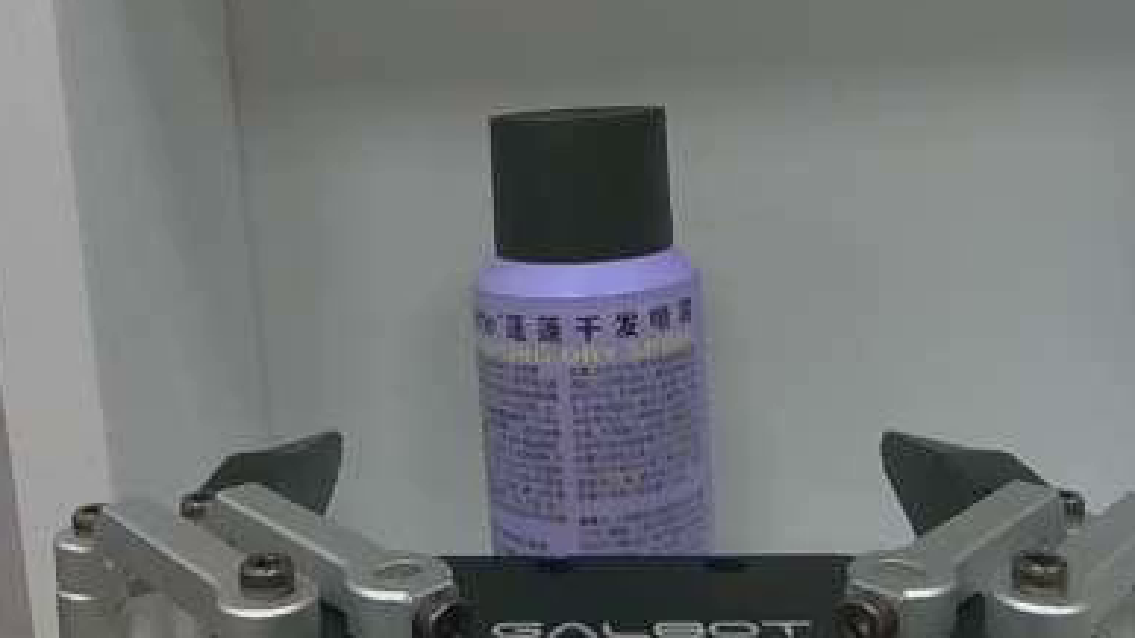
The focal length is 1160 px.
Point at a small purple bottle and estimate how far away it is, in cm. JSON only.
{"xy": [592, 351], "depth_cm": 20.6}
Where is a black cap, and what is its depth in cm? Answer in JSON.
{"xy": [580, 174], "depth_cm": 20.8}
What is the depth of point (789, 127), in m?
0.281
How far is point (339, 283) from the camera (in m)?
0.287
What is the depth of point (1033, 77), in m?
0.278
